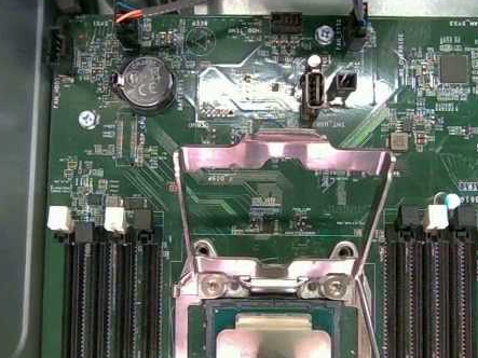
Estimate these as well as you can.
If you covered the half of the photo that does show the chip located at (452,65), which half would stay visible, right or left?
Answer: Left
To move the chip located at (452,65) toward the frame edge it is already nearest, should the wrist yaw left or right?
Answer: Left
